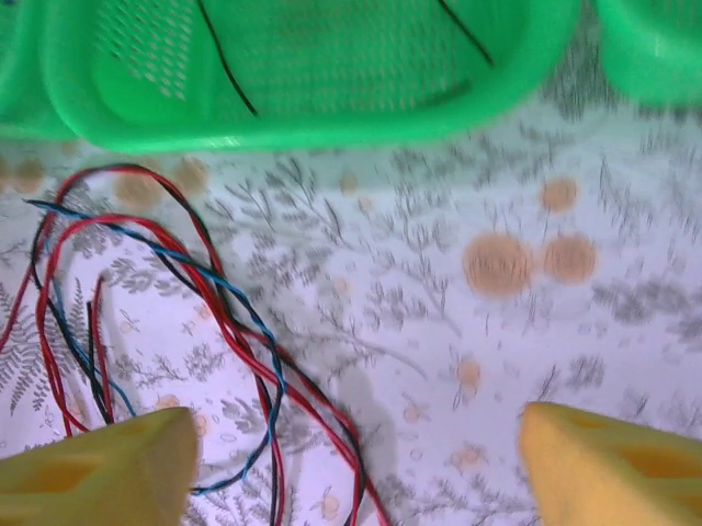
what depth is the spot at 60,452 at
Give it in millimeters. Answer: 72 millimeters
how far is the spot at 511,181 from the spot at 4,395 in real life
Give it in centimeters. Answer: 39 centimeters
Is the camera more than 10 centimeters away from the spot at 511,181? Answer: yes
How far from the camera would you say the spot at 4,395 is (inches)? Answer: 13 inches
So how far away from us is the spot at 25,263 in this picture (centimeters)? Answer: 33 centimeters
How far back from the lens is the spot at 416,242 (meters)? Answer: 0.27 meters
